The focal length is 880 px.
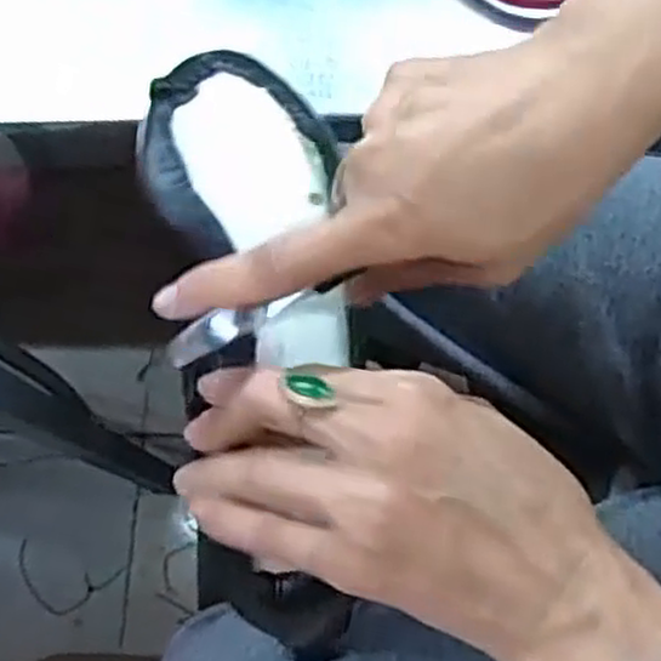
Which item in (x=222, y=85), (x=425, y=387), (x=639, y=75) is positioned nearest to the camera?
(x=639, y=75)

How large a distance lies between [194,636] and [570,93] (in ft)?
1.069

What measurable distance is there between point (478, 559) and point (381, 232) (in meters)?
0.100

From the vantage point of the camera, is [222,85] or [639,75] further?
[222,85]

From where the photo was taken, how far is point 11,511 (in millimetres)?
1209

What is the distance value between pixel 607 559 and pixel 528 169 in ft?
0.383

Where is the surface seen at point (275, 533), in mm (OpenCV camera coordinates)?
(-17, 62, 291)

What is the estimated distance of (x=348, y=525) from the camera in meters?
0.271

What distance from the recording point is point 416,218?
0.903 feet

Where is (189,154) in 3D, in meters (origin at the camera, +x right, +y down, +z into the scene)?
(-0.060, -0.076, 0.368)

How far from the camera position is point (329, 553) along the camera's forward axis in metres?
0.276

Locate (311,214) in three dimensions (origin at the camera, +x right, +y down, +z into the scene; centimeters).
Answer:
(-0.8, -4.8, 35.5)

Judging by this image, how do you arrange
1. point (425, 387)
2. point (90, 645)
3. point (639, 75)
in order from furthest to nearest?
1. point (90, 645)
2. point (425, 387)
3. point (639, 75)

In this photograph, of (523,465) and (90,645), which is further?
(90,645)

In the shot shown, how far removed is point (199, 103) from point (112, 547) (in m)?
0.916

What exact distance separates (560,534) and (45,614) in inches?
40.67

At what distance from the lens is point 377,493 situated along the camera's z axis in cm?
26.7

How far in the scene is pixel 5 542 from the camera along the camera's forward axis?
1.204m

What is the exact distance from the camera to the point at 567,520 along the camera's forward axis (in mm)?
274

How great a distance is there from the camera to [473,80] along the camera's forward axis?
0.274 m

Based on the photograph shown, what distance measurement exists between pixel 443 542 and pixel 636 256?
257 millimetres

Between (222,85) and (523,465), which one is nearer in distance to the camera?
(523,465)

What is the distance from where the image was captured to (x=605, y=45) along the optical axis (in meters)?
0.253
